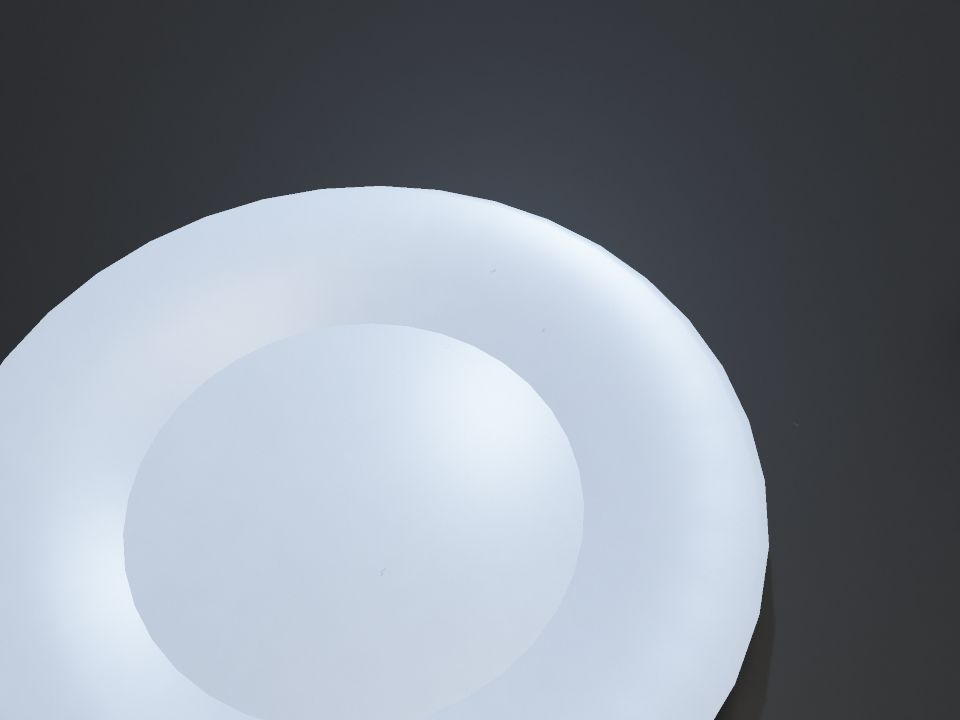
how much behind the surface at (283, 538) is the surface at (218, 230)
[m]
Answer:
0.055
Camera distance of the surface at (584, 614) (m)?
Answer:
0.291
How far into the scene is the plate at (373, 478), counting from the camera (m)?
Answer:
0.320
Taking depth into account, what's the distance between the surface at (478, 367) and the plate at (373, 478) (m)?
Answer:
0.052
Camera-to-surface at (194, 342) range (m)?
Answer:
0.346
Can you measure the surface at (584, 614) to the surface at (283, 538) (m)?
Answer:
0.088
Please estimate how far the surface at (218, 230) lies from the surface at (535, 514). [m]
Answer:
0.146
Depth reading at the surface at (628, 277) (m)?
Answer:
0.348
